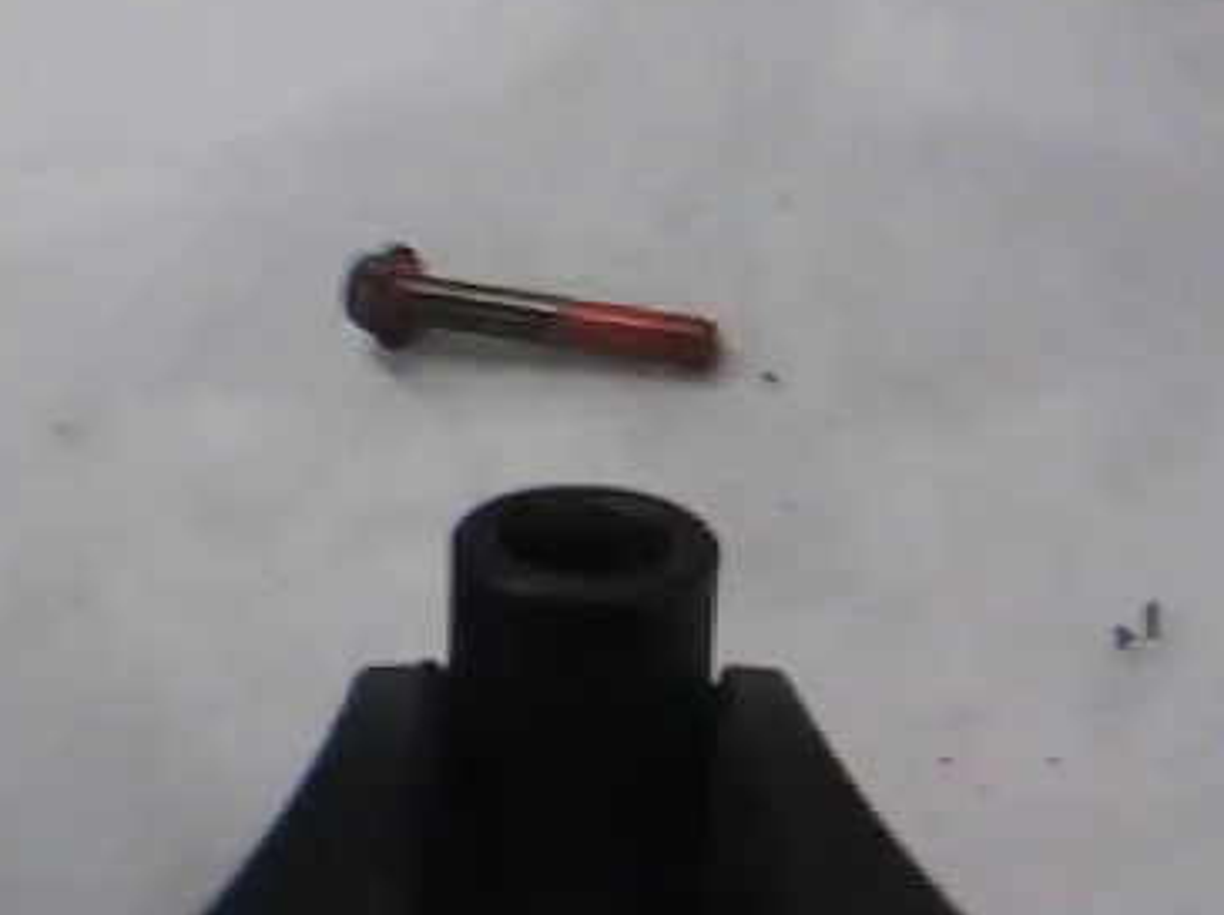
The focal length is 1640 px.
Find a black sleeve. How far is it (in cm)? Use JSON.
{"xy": [581, 779], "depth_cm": 10.1}
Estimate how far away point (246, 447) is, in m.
0.310
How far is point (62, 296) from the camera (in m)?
0.351
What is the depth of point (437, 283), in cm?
30.7
